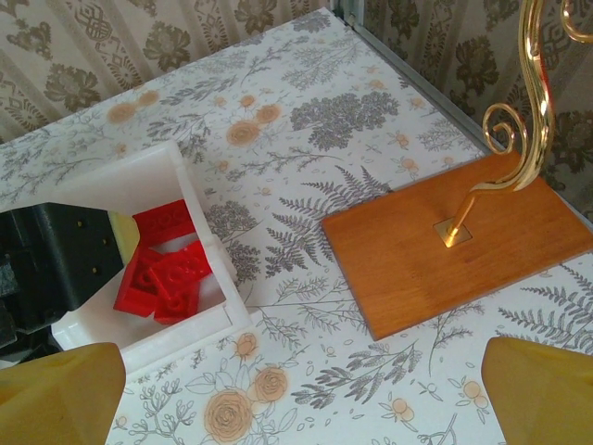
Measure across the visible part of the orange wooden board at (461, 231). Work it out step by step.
True size: about 21.1 cm
Opposite edges: (348, 281), (554, 192)
Size in the image = sqrt((554 - 348)^2 + (281 - 192)^2) = 224 px
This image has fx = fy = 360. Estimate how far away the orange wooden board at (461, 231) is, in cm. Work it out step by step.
Distance from the camera = focal length * true size / size in the image = 360 * 21.1 / 224 = 33.9 cm
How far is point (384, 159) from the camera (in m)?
0.398
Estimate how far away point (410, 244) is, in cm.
32.6
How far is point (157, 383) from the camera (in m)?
0.308
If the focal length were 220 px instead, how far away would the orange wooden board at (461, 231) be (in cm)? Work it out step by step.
Distance from the camera = focal length * true size / size in the image = 220 * 21.1 / 224 = 20.7 cm
